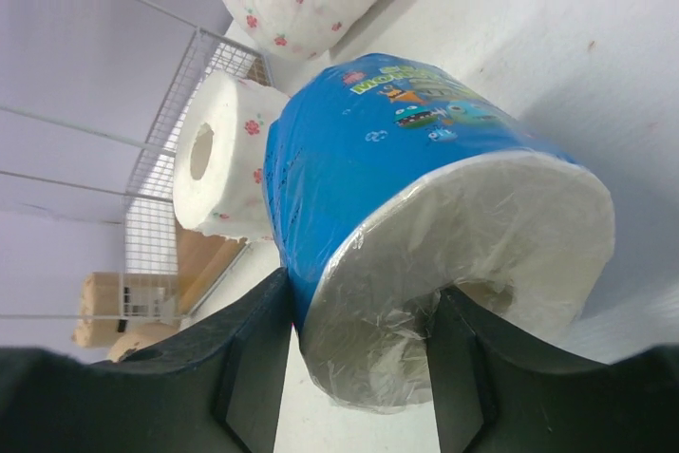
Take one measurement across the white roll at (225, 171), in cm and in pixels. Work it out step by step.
Actual size ~ 9.8 cm
Edge pixels: (218, 234), (237, 79)
Apparent size = sqrt((237 - 218)**2 + (234 - 79)**2) = 156 px
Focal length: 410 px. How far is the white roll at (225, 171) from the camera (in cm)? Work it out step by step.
Depth = focal length * actual size / apparent size = 410 * 9.8 / 156 = 25.8 cm
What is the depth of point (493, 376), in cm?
6.9
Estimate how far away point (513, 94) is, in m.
0.234
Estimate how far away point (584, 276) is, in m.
0.137
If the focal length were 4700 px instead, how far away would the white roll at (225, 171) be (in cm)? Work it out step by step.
Depth = focal length * actual size / apparent size = 4700 * 9.8 / 156 = 295.3 cm
